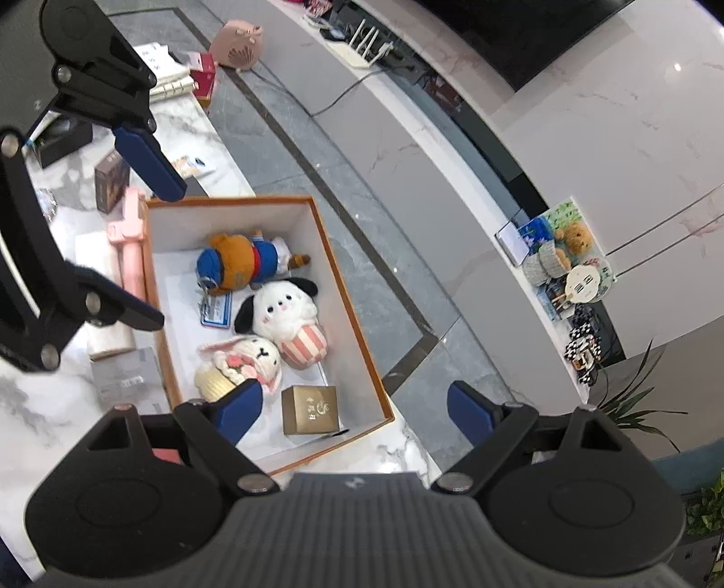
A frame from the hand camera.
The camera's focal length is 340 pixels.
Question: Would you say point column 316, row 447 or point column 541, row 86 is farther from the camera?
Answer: point column 541, row 86

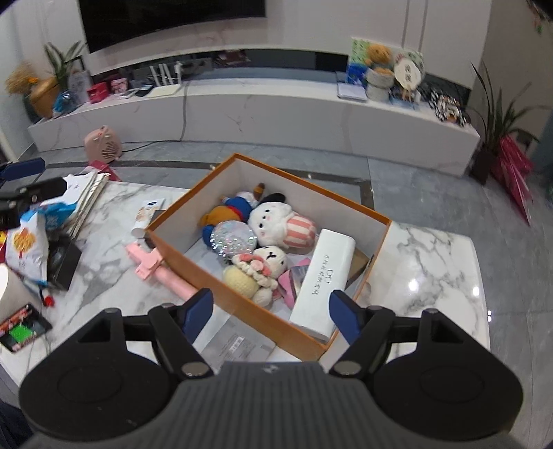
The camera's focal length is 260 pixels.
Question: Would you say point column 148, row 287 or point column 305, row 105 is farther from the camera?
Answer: point column 305, row 105

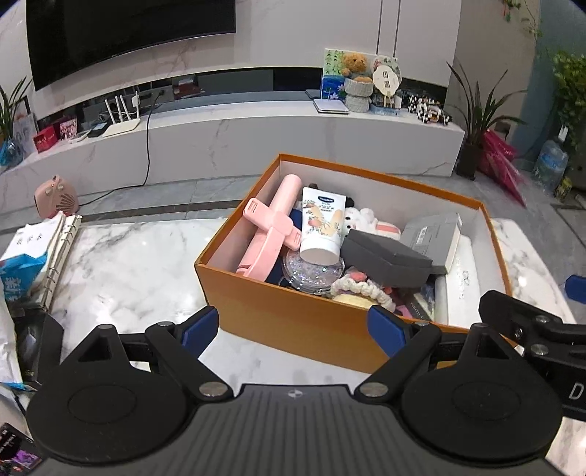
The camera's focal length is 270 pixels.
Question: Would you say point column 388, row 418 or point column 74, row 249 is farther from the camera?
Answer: point column 74, row 249

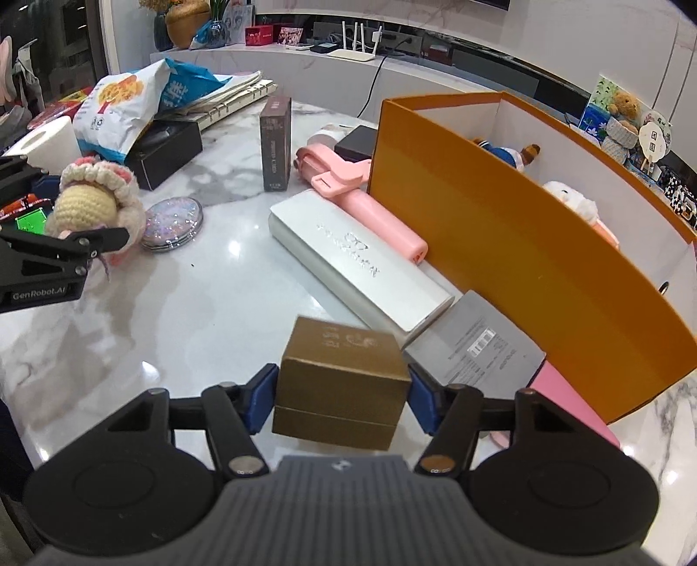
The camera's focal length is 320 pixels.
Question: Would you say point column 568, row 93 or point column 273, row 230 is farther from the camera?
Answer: point column 568, row 93

